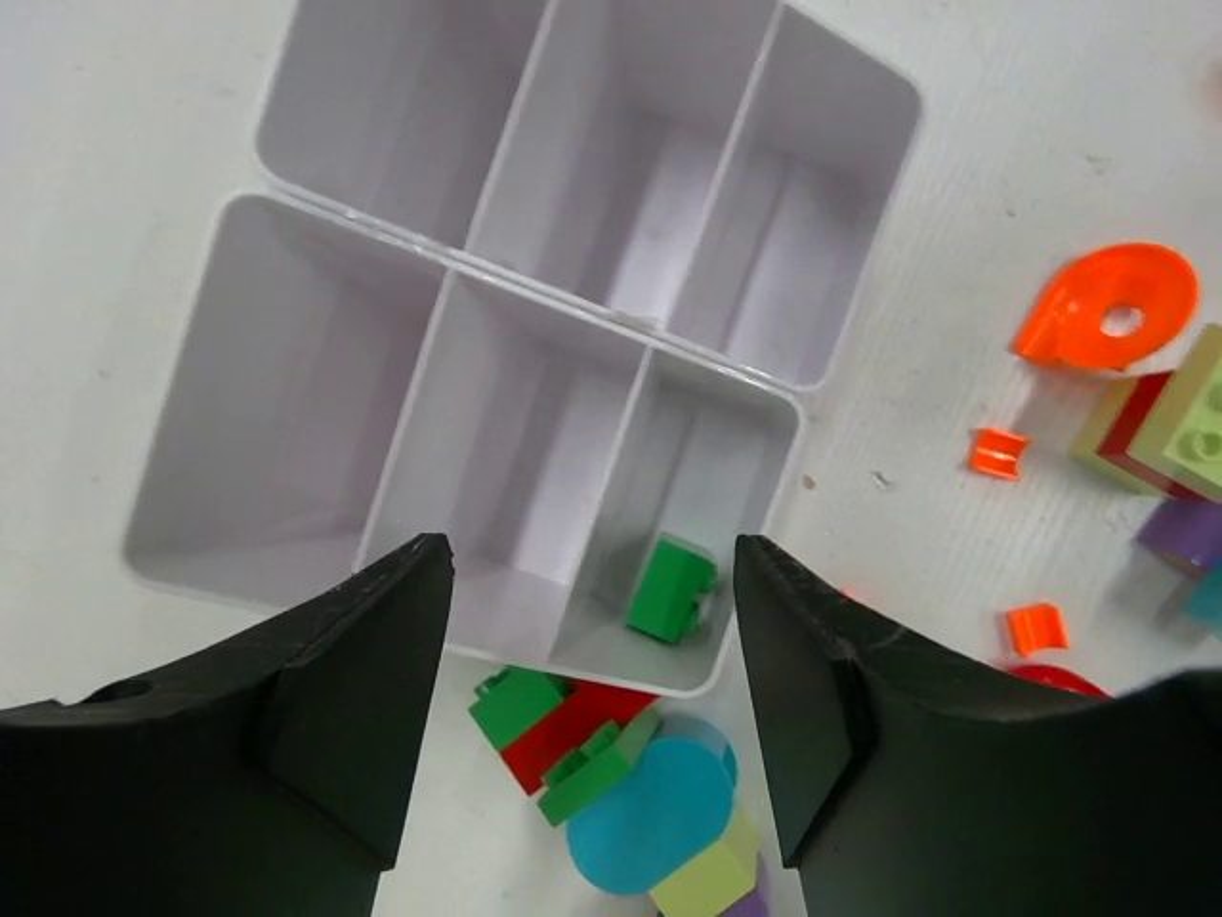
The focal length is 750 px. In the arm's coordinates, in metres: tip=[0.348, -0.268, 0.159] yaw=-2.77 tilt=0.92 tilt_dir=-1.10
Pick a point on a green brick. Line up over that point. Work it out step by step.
Green brick: at (520, 696)
Spot straight below the gripper: (650, 521)
Error right in the image ~ -0.044 m
Error up in the image ~ -0.061 m
Image right, in the arm's axes = (cos(yaw), sin(yaw)) = (cos(-2.77), sin(-2.77)) = (-0.932, -0.363)
Image up, in the arm's axes = (-sin(yaw), cos(yaw)) = (0.363, -0.932)
Move = error right * image right + error up * image up = -0.044 * (-0.932, -0.363) + (-0.061) * (0.363, -0.932) = (0.019, 0.073) m
Target = tip + move = (0.348, -0.268) + (0.019, 0.073) = (0.367, -0.195) m
Distance to move = sqrt(0.019**2 + 0.073**2) = 0.075 m
Lined up before moving (within 0.02 m)? 0.075 >= 0.02, so no
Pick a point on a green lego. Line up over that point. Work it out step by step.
Green lego: at (680, 574)
Spot straight below the gripper: (650, 521)
Error right in the image ~ 0.013 m
Error up in the image ~ -0.017 m
Image right, in the arm's axes = (cos(yaw), sin(yaw)) = (cos(-2.77), sin(-2.77)) = (-0.932, -0.363)
Image up, in the arm's axes = (-sin(yaw), cos(yaw)) = (0.363, -0.932)
Move = error right * image right + error up * image up = 0.013 * (-0.932, -0.363) + (-0.017) * (0.363, -0.932) = (-0.018, 0.011) m
Target = tip + move = (0.348, -0.268) + (-0.018, 0.011) = (0.330, -0.257) m
Distance to move = sqrt((-0.018)**2 + 0.011**2) = 0.021 m
Lined up before moving (within 0.02 m)? 0.021 >= 0.02, so no
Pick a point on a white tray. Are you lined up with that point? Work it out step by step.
White tray: at (489, 310)
Spot straight below the gripper: (650, 521)
Error right in the image ~ -0.039 m
Error up in the image ~ 0.063 m
Image right, in the arm's axes = (cos(yaw), sin(yaw)) = (cos(-2.77), sin(-2.77)) = (-0.932, -0.363)
Image up, in the arm's axes = (-sin(yaw), cos(yaw)) = (0.363, -0.932)
Move = error right * image right + error up * image up = -0.039 * (-0.932, -0.363) + 0.063 * (0.363, -0.932) = (0.059, -0.045) m
Target = tip + move = (0.348, -0.268) + (0.059, -0.045) = (0.407, -0.313) m
Distance to move = sqrt(0.059**2 + (-0.045)**2) = 0.074 m
Lined up (within 0.02 m)? 0.074 >= 0.02, so no
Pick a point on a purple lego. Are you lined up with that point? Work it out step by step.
Purple lego: at (1180, 533)
Spot straight below the gripper: (650, 521)
Error right in the image ~ 0.188 m
Error up in the image ~ -0.005 m
Image right, in the arm's axes = (cos(yaw), sin(yaw)) = (cos(-2.77), sin(-2.77)) = (-0.932, -0.363)
Image up, in the arm's axes = (-sin(yaw), cos(yaw)) = (0.363, -0.932)
Move = error right * image right + error up * image up = 0.188 * (-0.932, -0.363) + (-0.005) * (0.363, -0.932) = (-0.177, -0.064) m
Target = tip + move = (0.348, -0.268) + (-0.177, -0.064) = (0.171, -0.332) m
Distance to move = sqrt((-0.177)**2 + (-0.064)**2) = 0.188 m
Lined up (within 0.02 m)? 0.188 >= 0.02, so no
